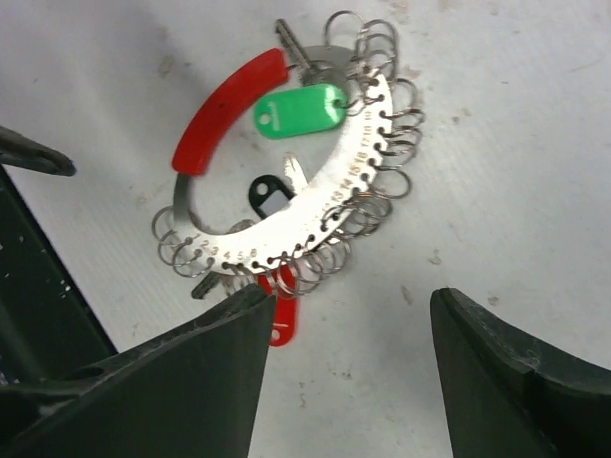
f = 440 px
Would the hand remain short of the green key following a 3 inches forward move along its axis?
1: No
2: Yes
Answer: 2
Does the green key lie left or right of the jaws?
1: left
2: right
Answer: 1
